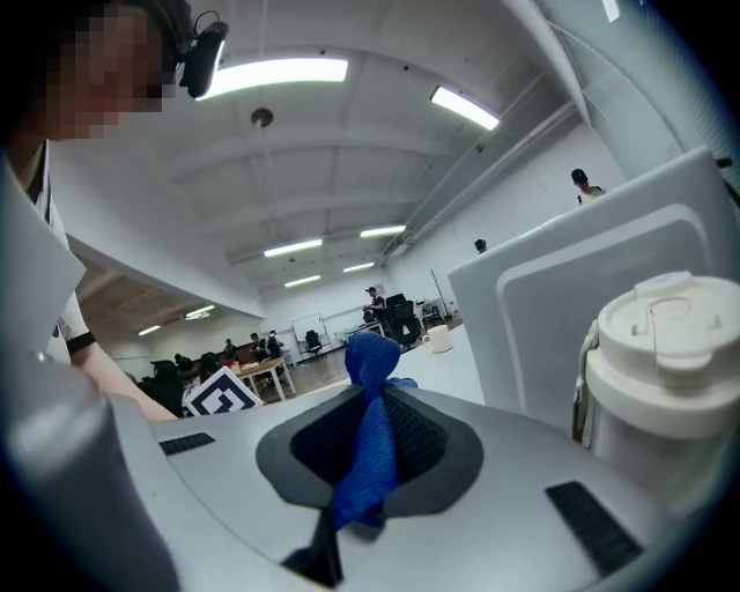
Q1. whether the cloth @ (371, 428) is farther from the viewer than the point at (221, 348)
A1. no

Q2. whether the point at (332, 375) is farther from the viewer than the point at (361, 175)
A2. yes

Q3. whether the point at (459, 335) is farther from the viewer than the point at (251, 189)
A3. no

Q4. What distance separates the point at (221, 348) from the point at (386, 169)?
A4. approx. 6.32 meters

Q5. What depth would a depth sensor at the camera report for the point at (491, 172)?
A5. approx. 2.43 meters

